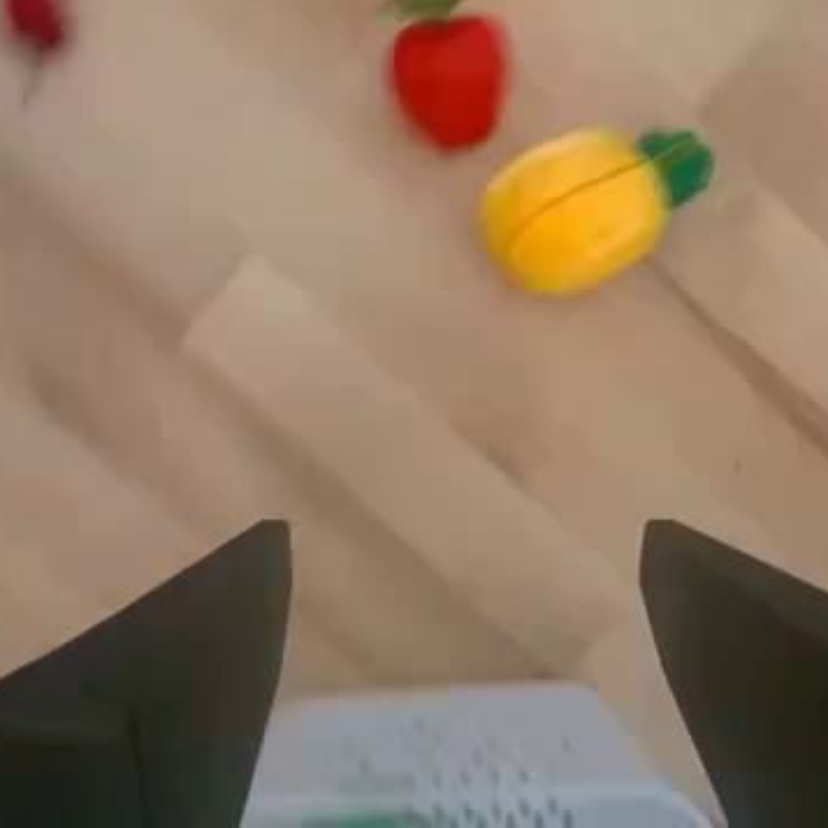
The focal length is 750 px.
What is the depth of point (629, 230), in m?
0.229
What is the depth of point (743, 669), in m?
0.081
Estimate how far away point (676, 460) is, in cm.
27.9
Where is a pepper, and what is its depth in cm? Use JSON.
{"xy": [580, 207], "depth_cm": 22.4}
